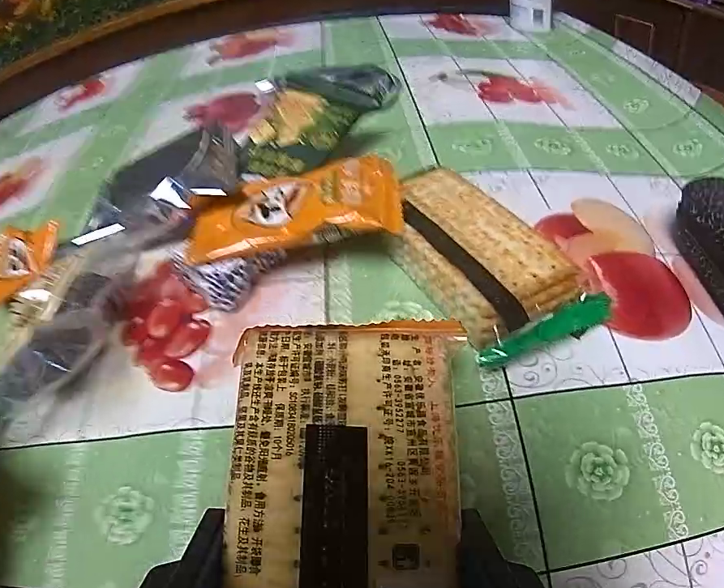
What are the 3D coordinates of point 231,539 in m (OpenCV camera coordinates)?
(-0.028, 0.051, 0.094)

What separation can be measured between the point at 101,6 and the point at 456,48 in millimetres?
1039

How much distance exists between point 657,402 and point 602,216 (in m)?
0.106

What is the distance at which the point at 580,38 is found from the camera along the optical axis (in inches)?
16.51

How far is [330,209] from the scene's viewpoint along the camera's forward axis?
0.617 feet

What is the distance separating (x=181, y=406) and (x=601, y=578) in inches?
5.82

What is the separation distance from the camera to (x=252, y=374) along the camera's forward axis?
0.122m

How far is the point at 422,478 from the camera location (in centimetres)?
10.6

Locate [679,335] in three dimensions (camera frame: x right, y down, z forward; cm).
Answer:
(12.6, 1.0, 16.9)

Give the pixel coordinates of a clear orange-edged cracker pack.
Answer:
[343, 523]

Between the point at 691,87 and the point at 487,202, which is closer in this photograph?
the point at 487,202

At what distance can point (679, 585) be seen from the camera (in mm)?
105

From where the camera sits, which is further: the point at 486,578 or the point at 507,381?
the point at 507,381

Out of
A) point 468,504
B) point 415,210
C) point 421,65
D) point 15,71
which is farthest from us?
point 15,71

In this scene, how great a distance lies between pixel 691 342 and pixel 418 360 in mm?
123

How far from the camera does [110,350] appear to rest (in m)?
0.187

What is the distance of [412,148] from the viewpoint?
10.84 inches

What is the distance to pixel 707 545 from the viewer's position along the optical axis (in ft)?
0.365
